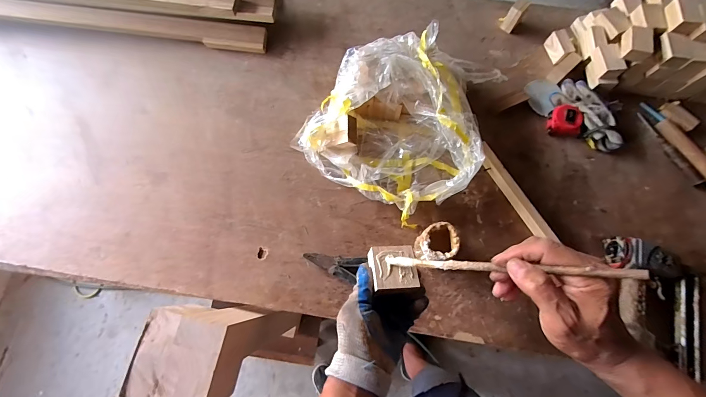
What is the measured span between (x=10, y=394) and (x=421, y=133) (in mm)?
1796

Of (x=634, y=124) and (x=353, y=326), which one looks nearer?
(x=353, y=326)

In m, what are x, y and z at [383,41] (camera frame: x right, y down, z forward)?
(0.063, -0.320, 0.629)

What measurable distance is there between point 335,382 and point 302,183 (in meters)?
0.390

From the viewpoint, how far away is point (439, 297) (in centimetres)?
57.9

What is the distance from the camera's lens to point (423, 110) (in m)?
0.605

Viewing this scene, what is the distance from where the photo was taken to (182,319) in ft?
1.340

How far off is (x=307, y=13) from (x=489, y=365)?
1.314m

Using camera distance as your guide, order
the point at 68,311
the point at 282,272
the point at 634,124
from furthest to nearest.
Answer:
the point at 68,311 > the point at 634,124 > the point at 282,272

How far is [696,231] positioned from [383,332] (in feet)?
2.223

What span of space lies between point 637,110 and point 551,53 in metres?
0.218

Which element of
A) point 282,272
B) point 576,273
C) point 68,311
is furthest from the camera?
point 68,311

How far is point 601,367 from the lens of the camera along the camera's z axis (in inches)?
10.99

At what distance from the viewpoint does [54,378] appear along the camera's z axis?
1.200 m

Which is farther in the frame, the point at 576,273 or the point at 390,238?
the point at 390,238

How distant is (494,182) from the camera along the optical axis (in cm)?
64.9

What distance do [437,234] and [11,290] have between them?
177.4cm

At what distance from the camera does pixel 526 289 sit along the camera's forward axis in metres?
0.287

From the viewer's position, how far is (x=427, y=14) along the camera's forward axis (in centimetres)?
76.1

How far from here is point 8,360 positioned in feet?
4.024

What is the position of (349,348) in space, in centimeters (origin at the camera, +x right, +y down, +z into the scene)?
(-0.4, 17.8, 36.6)

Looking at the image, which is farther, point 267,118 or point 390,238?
point 267,118

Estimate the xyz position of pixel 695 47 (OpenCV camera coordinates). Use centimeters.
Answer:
(65.4, -28.9, 58.8)
